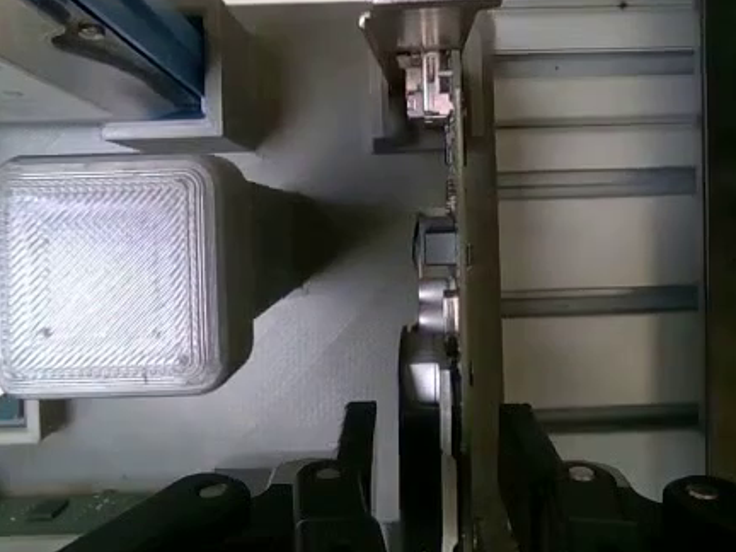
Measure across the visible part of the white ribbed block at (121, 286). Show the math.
True size ≈ 2.8 cm
Opposite edges: (118, 156), (124, 396)
Size in pixels = √((124 - 118)² + (396 - 156)²) = 240 px
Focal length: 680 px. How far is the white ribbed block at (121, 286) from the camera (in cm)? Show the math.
Depth = focal length × true size / size in pixels = 680 × 2.8 / 240 = 7.9 cm
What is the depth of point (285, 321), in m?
0.21
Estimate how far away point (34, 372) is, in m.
0.08
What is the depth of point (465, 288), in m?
0.14
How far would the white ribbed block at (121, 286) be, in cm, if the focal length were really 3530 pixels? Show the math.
Depth = focal length × true size / size in pixels = 3530 × 2.8 / 240 = 41.2 cm
